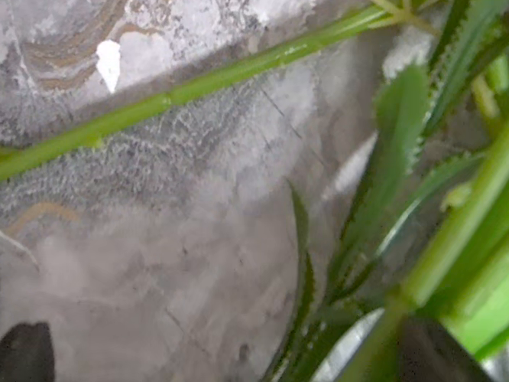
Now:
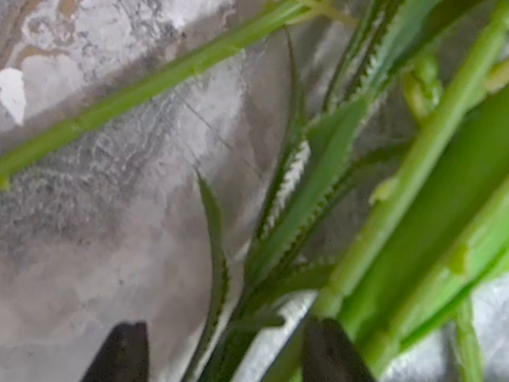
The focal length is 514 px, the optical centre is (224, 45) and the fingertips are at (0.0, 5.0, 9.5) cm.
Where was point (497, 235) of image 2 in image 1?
out of view
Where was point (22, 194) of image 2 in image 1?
[105, 155]
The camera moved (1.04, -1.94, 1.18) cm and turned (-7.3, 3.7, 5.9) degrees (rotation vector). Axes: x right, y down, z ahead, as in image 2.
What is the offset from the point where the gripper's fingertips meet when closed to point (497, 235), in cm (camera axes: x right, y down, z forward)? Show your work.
Match in image 1: out of view, so can't triangulate
Depth ≈ 9.3 cm
Right of the camera ≈ 4.9 cm
Down from the camera ≈ 3.2 cm
From the fingertips = (right, down, depth) − fingertips = (4.9, 3.2, 9.3) − (0.0, 5.0, 9.5) = (4.9, -1.8, -0.2) cm
Between the fingers? maybe
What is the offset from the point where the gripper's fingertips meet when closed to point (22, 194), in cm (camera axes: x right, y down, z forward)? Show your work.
Match in image 1: (105, 155)
Lens distortion: small
Without the rotation = (105, 155) rotated by (7.3, -3.7, -5.9) degrees = (81, 103)
Disparity in y = 103 − 194 = -91 px
Pixels from centre = 103 − 45 = 58 px
Depth = (focal length × move down − pixels from centre × move ahead) / disparity = (514 × (-1.94) − 58 × 1.18) / (-91) = (-997.16 − 68.44) / (-91) = -1065.6 / (-91) = 11.7 cm
Right of the camera ≈ -4.6 cm
Down from the camera ≈ 3.2 cm
From the fingertips = (right, down, depth) − fingertips = (-4.6, 3.2, 11.7) − (0.0, 5.0, 9.5) = (-4.6, -1.8, 2.2) cm
Between the fingers? no
